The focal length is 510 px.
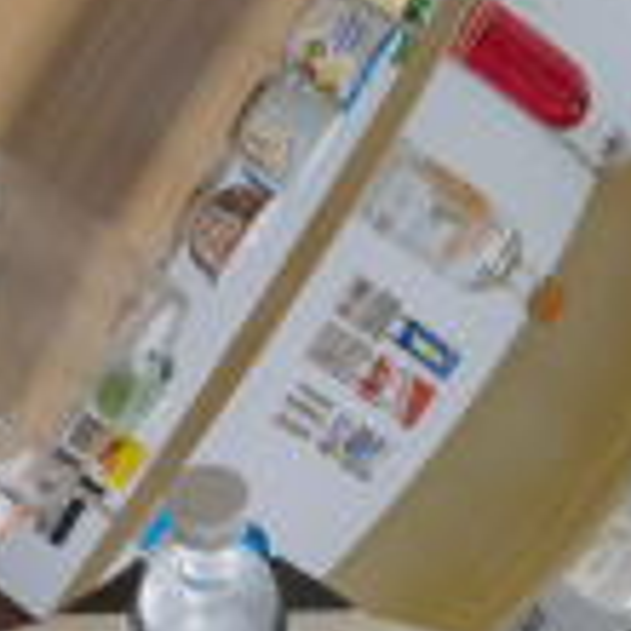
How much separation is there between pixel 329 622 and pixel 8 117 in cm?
23.7

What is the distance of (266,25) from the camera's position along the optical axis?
1.435 ft

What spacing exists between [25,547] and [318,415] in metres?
1.777

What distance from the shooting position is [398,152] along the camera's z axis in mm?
178

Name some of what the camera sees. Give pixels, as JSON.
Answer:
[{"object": "pale cap", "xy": [209, 501]}]

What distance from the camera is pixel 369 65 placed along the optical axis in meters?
0.511

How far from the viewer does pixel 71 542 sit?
2179mm

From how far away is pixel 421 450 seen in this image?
210.2 centimetres

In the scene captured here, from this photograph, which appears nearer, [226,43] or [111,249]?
[111,249]

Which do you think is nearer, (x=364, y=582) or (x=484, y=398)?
(x=364, y=582)

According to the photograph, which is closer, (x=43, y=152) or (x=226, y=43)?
(x=43, y=152)

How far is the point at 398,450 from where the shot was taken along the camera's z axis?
209.9 cm

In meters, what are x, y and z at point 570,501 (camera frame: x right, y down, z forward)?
(0.125, 0.083, 0.201)

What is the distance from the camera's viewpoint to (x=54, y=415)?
0.242 ft

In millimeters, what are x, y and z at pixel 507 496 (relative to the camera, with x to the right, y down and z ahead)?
(112, 97, 253)

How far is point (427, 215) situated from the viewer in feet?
0.588

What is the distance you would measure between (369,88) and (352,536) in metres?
1.943

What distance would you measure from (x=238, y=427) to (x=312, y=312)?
0.582 m
